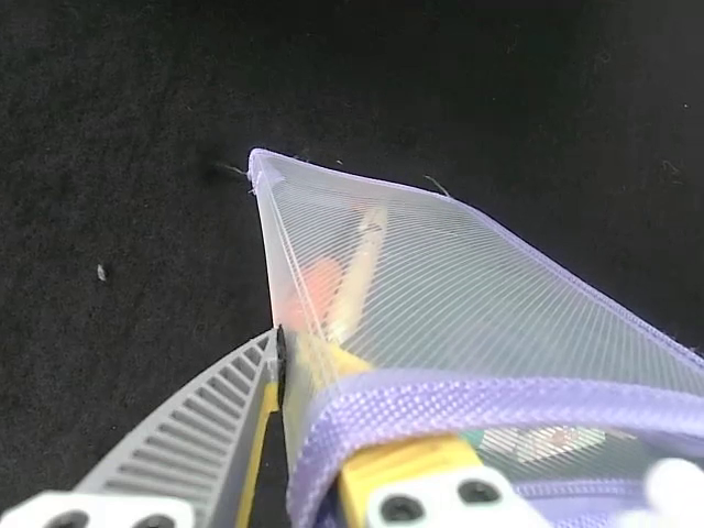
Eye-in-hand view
The distance between the lens and point (480, 278) is 23.4 cm.
Between point (359, 230) and point (508, 56), the nearer to the camera turns out to be point (359, 230).
Taking depth into account, point (419, 95) and point (480, 278) are 13.0 cm apart.
Along the camera's viewing axis, point (419, 95) is 30.4 cm out.
Measured from the camera, point (518, 84) is 31.7 cm away.
